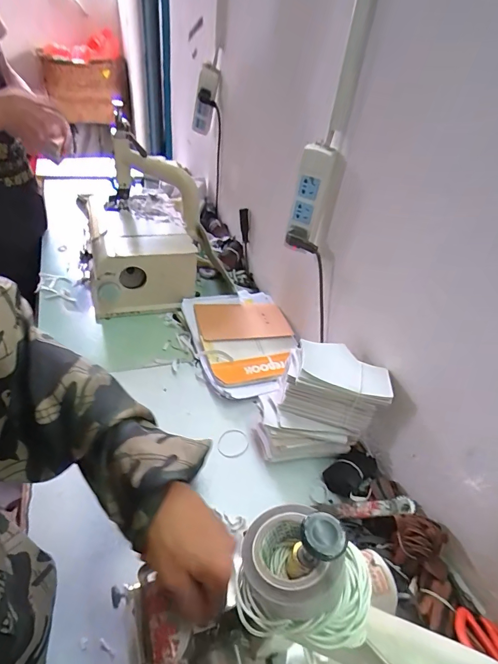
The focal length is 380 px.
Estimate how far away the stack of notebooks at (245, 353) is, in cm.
83.2
